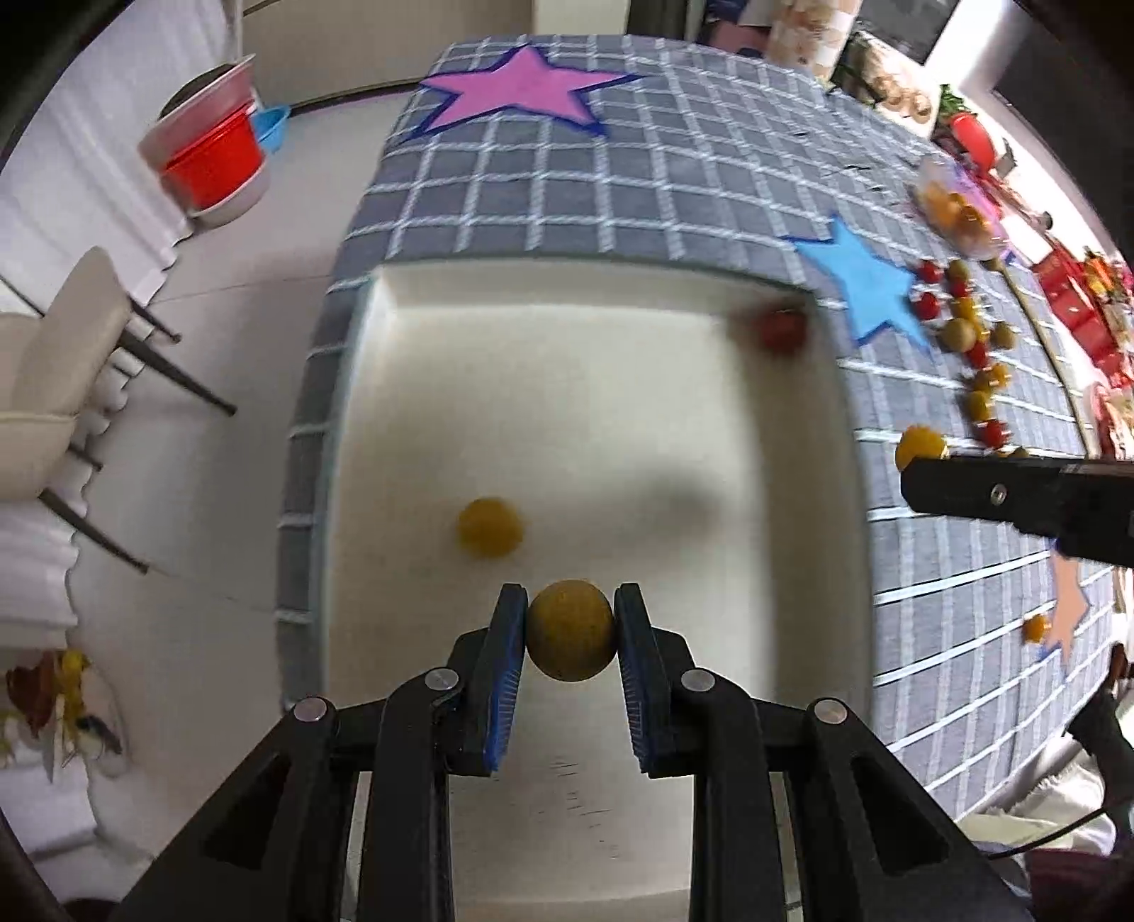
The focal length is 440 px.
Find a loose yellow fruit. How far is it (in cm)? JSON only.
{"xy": [492, 525], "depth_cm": 15.0}
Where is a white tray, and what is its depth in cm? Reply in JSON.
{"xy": [602, 283], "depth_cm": 18.3}
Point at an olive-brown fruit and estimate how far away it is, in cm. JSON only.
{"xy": [570, 630], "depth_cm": 10.3}
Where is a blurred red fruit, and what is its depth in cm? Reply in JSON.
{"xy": [778, 328], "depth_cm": 18.7}
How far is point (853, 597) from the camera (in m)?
0.152
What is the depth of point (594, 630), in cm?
10.4
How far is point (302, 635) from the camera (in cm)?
15.4
